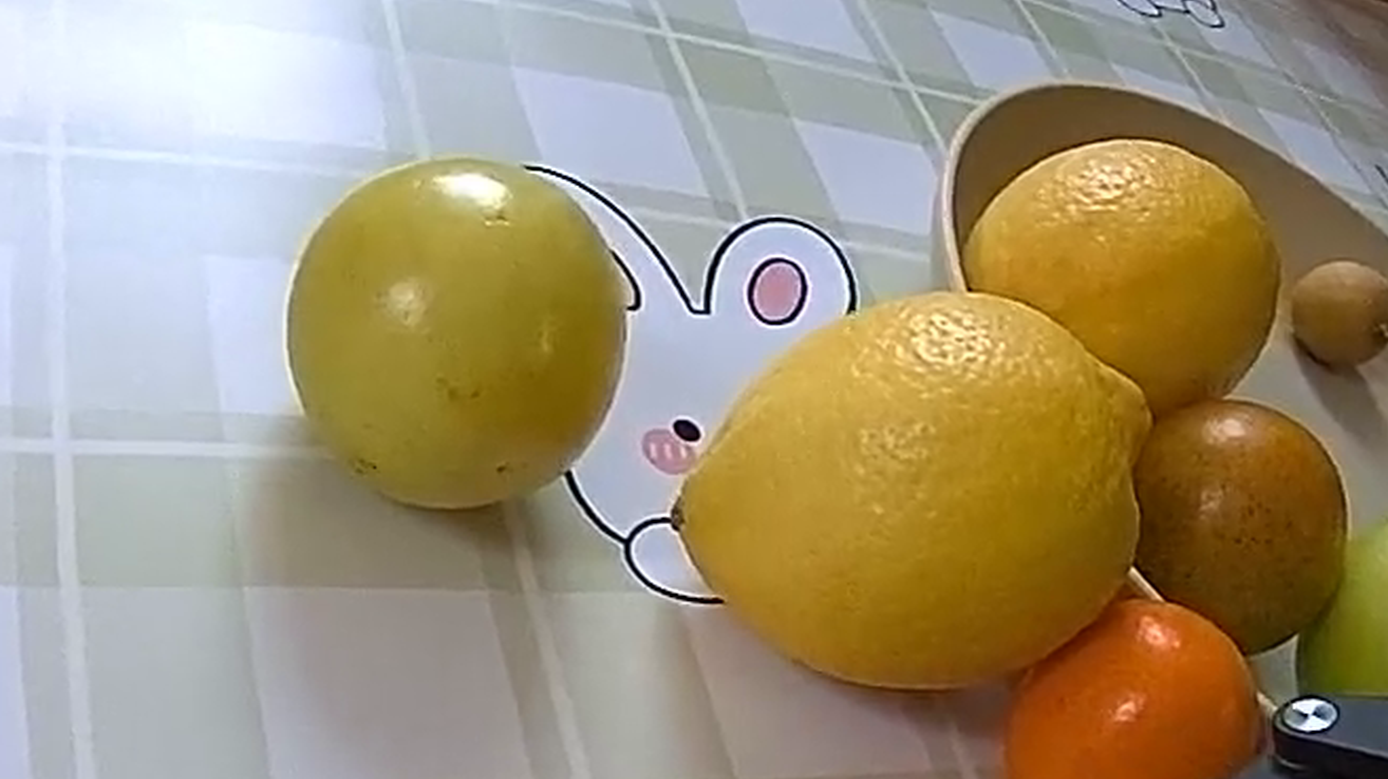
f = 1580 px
Query: If this scene were split into depth-ordered layers for compositing, would the layer for the round yellow fruit at (457, 334) sit below the layer for the small brown fruit at (1344, 313)?
Result: No
Query: To move the view from the small brown fruit at (1344, 313) over to the round yellow fruit at (457, 334), should the frame pan right or left?
Result: Left
Query: Reading the scene right to left like a line of text, which comes first, the round yellow fruit at (457, 334) or the small brown fruit at (1344, 313)?
Result: The small brown fruit
Query: Suppose the round yellow fruit at (457, 334) and the small brown fruit at (1344, 313) were aligned directly in front of the lens, one behind the other. Which would hide the other, the round yellow fruit at (457, 334) or the small brown fruit at (1344, 313)?
Result: The round yellow fruit
